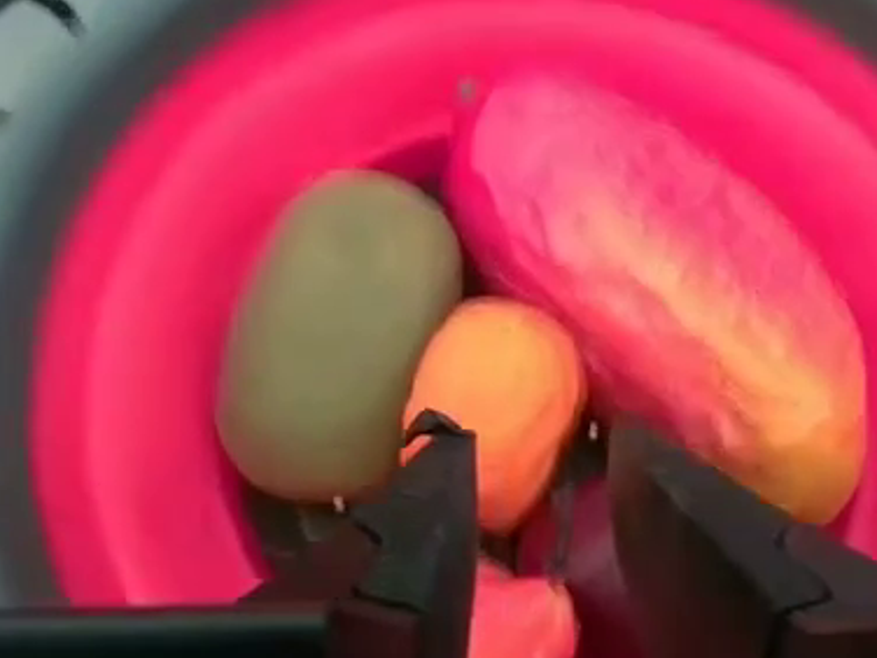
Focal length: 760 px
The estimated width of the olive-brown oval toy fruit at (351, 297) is 3.7 centimeters.
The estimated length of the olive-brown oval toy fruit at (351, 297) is 6.9 centimeters.
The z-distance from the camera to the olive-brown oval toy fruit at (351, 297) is 14.8 centimeters.
